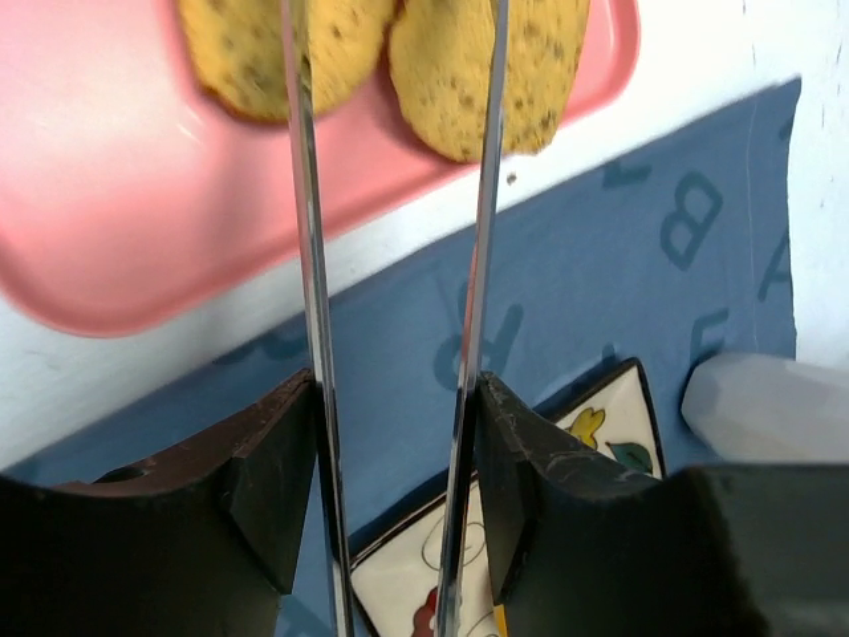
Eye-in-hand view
[request] Suppose a sheet of paper hides the photo's right half. Would most of the pink tray @ (120, 226) be hidden?
[reply] no
[request] Which edge of the photo, left or right, is the pink tray @ (120, 226) farther from?
[reply] right
